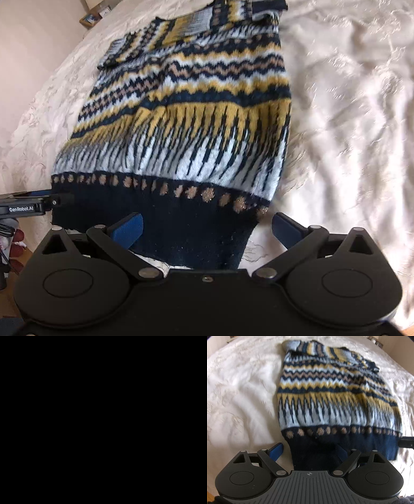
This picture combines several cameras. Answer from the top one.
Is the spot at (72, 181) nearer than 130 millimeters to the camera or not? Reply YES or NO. NO.
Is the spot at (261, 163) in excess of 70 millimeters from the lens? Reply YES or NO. YES.
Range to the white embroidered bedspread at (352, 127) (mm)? 138 millimeters.
